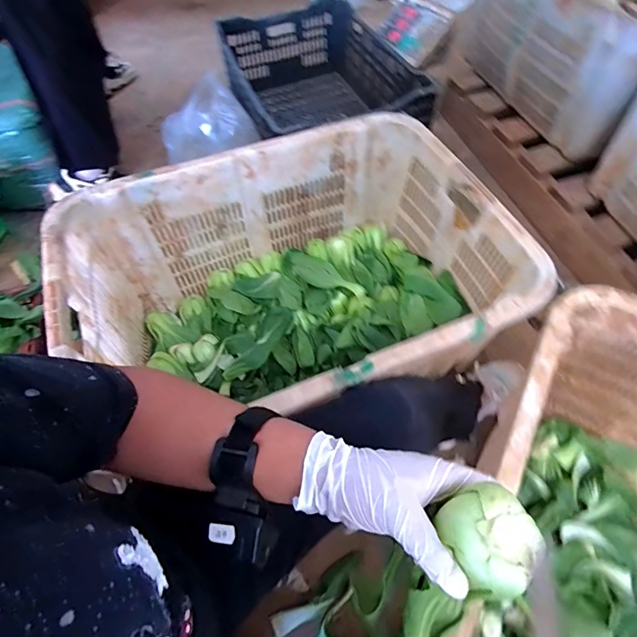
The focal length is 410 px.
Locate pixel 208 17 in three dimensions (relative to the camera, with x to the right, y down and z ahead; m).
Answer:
(-0.437, -1.201, 1.578)

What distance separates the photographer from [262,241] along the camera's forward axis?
917mm

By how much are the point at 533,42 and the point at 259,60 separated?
76.8 centimetres

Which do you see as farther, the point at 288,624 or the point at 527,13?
the point at 527,13

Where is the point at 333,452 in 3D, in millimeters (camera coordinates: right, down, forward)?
(11, 94, 300)

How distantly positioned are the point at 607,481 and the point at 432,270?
0.473 m

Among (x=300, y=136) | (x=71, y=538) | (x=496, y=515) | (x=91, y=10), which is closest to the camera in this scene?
(x=71, y=538)

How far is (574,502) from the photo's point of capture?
68.5 cm

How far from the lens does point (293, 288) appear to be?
88.5cm

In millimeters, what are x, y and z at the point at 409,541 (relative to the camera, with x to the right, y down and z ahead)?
(55, 133, 257)

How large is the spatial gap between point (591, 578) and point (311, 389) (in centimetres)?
50.4

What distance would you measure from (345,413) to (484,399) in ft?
1.395

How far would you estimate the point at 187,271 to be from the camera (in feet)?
2.908

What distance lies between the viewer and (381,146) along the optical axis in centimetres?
79.8

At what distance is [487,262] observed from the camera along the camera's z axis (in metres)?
0.700

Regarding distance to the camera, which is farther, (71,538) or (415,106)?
(415,106)

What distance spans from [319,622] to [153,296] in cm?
65.5

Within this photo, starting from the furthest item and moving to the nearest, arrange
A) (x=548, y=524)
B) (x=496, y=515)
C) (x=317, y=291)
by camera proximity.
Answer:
(x=317, y=291), (x=548, y=524), (x=496, y=515)

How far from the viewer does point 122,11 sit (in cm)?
167.5

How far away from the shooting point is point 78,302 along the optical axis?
62.5cm

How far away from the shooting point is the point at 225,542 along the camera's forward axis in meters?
0.315

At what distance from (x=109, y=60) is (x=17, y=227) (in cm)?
68.6
